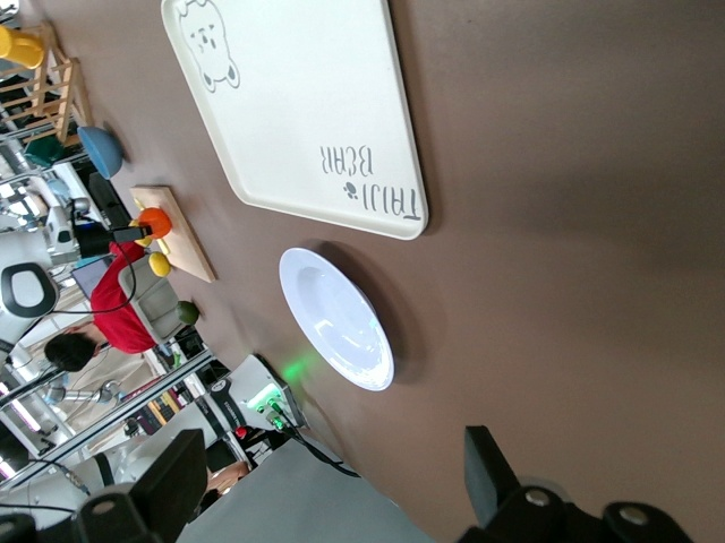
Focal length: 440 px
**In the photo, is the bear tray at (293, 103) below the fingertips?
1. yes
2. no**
2

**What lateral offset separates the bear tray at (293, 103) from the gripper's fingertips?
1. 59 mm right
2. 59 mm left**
2

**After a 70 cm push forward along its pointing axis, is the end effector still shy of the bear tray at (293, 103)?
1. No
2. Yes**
1

